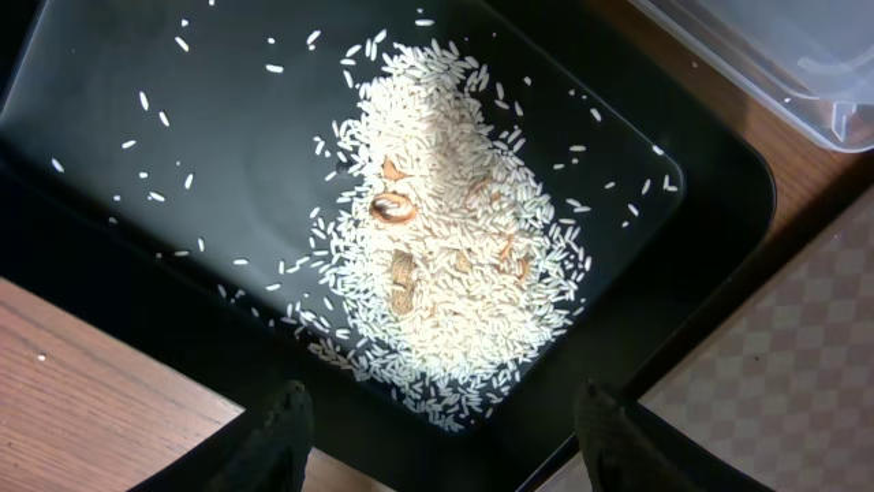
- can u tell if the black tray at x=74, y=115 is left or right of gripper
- left
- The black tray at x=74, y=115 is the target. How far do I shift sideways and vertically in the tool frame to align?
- left 14.6 cm, up 4.2 cm
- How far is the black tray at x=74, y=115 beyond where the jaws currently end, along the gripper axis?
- 10.9 cm
